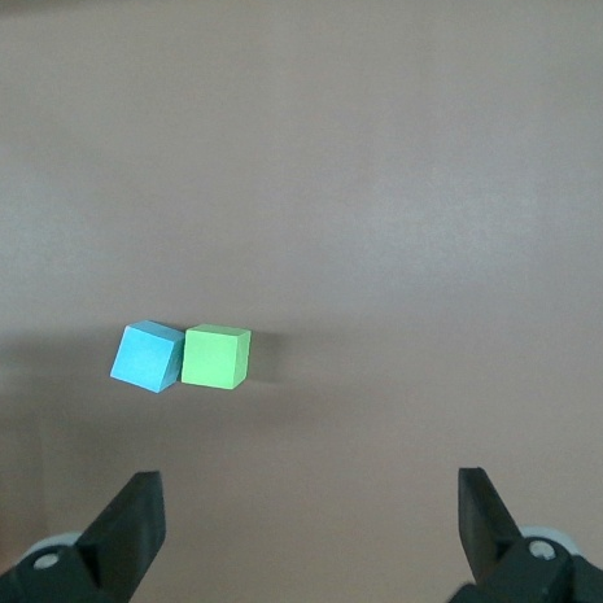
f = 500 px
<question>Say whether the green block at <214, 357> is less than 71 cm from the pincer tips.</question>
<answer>yes</answer>
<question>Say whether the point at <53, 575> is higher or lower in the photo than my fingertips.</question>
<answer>lower</answer>
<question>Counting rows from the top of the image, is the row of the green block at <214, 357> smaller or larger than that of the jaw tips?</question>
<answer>smaller</answer>
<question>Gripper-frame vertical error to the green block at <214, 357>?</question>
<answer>down: 5.6 cm</answer>
